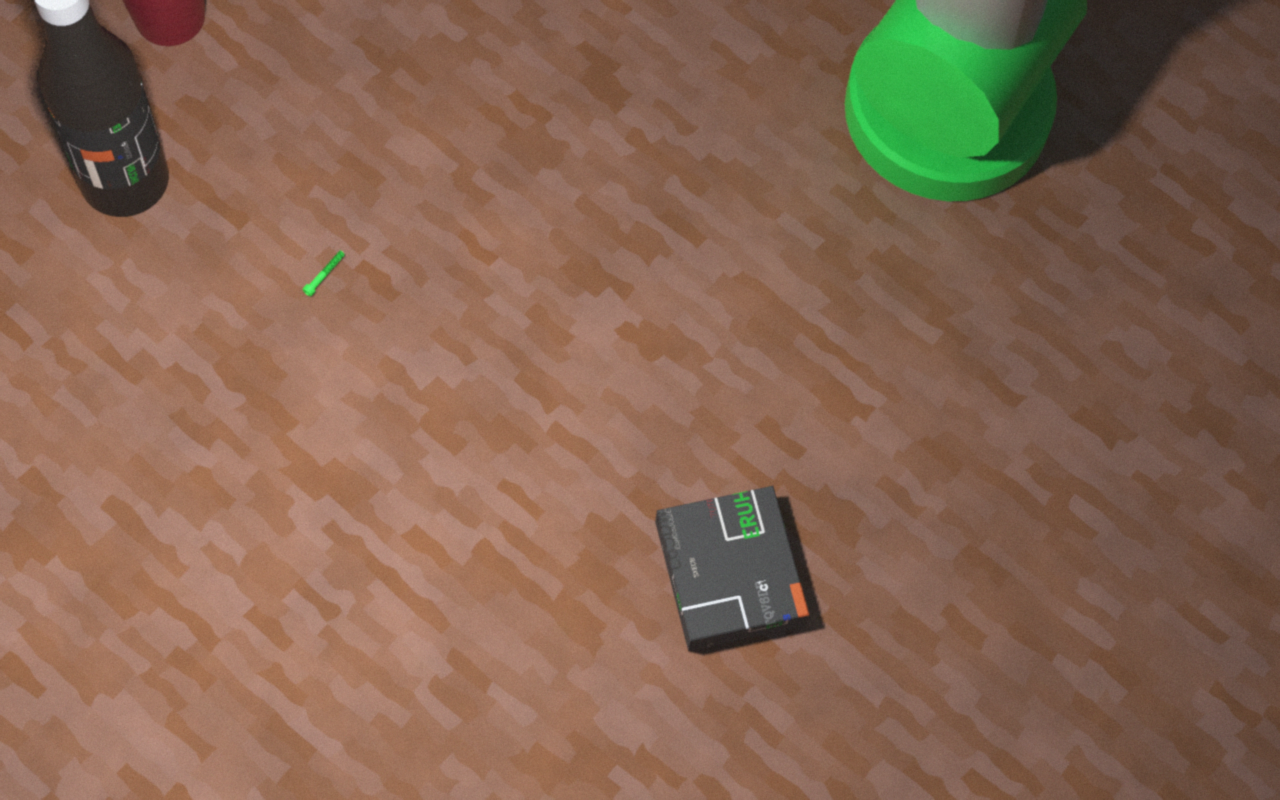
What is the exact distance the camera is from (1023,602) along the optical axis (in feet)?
4.769

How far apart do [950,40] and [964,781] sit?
458 mm

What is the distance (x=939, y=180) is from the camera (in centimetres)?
153.4

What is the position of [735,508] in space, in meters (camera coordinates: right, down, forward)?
(0.060, 0.068, 1.445)

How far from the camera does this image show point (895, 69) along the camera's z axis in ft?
4.817

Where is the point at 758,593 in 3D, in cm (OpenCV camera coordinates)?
(7.3, 12.0, 142.4)

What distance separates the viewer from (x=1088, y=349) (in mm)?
1524

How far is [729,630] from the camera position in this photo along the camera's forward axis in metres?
1.414

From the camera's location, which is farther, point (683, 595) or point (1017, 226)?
point (1017, 226)

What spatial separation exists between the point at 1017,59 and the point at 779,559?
34.9cm

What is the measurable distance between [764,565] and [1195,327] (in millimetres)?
345

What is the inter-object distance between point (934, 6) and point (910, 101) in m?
0.083

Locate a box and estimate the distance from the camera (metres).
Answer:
(731, 568), 1.430 metres

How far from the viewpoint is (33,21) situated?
62.55 inches

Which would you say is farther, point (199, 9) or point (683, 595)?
point (199, 9)

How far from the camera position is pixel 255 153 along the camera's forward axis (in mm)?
1556

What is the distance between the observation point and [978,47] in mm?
1434
